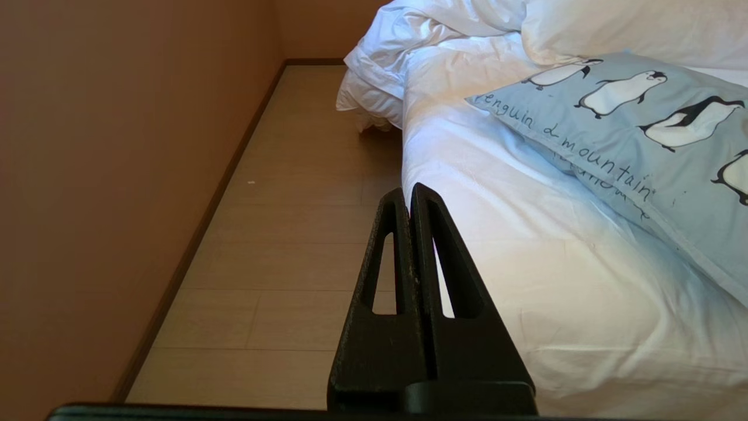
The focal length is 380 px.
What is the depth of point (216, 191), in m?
1.526
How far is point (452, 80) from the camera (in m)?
0.950
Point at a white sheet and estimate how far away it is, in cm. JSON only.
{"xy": [629, 332], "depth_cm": 45.5}
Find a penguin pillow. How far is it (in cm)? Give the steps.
Location: (634, 121)
Edge pixels: (606, 203), (701, 74)
Apparent span = sqrt((701 - 606)^2 + (203 - 74)^2) = 160 px
Actual span: about 23.4 cm
Depth = focal length * actual span / apparent span = 380 * 23.4 / 160 = 55.6 cm
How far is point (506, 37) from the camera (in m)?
1.121
